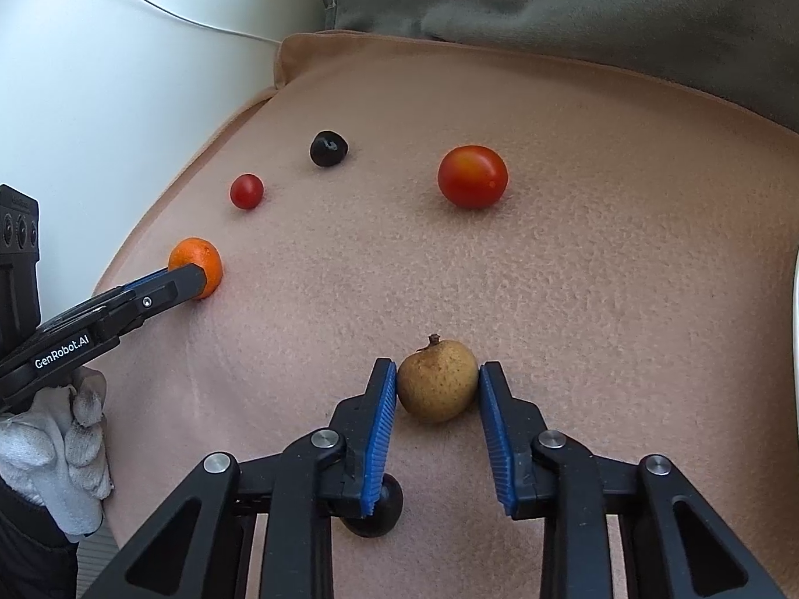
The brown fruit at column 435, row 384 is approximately 29 mm in width.
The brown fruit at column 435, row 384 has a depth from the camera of 110 mm.
